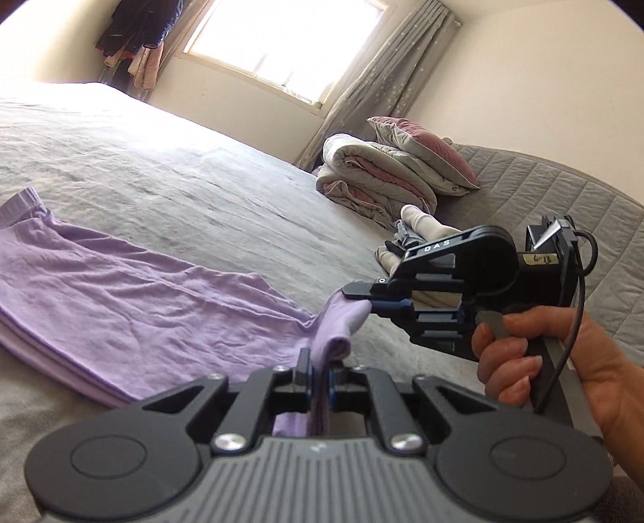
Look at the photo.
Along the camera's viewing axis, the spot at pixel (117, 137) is 51.3 cm out.
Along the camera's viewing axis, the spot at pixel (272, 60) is 217.4 cm out.
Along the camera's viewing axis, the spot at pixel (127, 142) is 51.6 cm out.
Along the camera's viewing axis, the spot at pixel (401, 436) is 6.2 cm out.
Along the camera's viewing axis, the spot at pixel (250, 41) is 202.6 cm out.
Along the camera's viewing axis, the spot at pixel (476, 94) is 154.3 cm out.
